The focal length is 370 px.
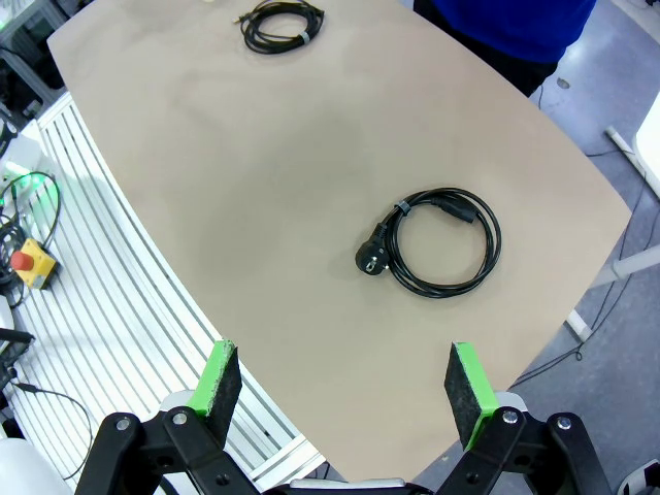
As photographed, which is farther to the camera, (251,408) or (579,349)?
(579,349)

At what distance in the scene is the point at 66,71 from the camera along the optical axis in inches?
23.21

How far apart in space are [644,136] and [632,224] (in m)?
1.210

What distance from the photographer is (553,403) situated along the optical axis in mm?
1214

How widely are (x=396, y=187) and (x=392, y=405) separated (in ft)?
0.927

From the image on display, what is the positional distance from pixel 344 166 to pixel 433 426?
1.178 feet

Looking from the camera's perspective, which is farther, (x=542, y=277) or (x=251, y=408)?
(x=251, y=408)

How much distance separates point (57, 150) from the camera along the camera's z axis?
71.2 cm

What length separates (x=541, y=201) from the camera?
48.4 centimetres

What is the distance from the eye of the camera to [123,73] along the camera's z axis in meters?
0.572

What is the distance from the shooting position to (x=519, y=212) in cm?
48.1

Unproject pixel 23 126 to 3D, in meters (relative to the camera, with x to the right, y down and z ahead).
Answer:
(-1.738, -0.719, 1.492)

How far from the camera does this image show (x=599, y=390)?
1.208 metres

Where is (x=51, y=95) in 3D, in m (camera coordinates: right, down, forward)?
(-1.529, -0.864, 1.487)

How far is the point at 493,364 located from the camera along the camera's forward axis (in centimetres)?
43.2

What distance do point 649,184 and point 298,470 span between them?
207.1 centimetres

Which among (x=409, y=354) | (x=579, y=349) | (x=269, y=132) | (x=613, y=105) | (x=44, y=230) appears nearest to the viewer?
(x=409, y=354)

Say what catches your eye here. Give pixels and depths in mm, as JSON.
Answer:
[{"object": "thicker coil", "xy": [438, 242], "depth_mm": 473}, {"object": "thin coil", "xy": [281, 23], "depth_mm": 584}]
